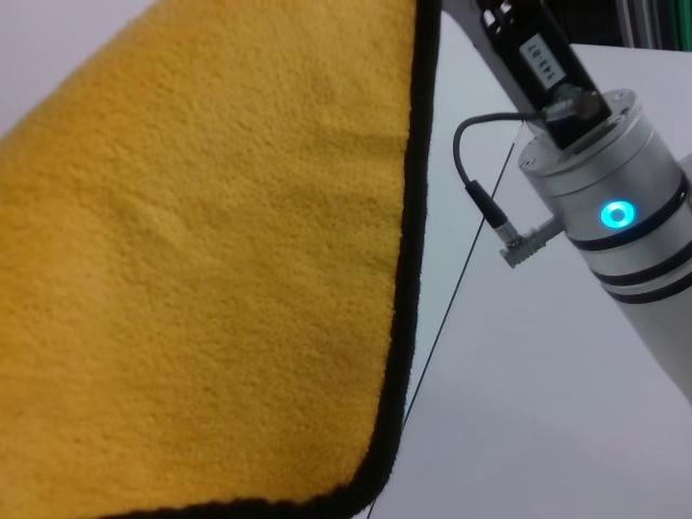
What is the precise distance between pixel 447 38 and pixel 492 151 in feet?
0.784

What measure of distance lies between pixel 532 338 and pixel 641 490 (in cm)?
23.0

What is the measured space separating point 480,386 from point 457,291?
0.482 ft

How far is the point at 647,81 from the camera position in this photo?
107.3 centimetres

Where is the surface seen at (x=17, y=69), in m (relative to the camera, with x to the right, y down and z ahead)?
(-0.203, -0.122, 0.422)

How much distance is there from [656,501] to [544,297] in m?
0.295

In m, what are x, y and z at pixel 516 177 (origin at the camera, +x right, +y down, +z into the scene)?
(0.284, -0.136, 1.058)

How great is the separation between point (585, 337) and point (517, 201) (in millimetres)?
246

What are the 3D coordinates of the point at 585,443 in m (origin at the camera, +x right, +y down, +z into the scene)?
(0.312, 0.230, 0.840)

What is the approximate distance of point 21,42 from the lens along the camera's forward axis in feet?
1.381

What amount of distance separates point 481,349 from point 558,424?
142 mm

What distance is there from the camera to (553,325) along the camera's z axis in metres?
0.926

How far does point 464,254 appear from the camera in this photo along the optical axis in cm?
100.4

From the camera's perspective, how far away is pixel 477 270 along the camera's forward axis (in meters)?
0.999

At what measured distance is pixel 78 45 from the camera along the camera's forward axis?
452mm

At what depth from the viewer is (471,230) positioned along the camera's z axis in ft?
3.341

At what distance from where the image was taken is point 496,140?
104.9 cm

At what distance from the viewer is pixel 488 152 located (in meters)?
1.043
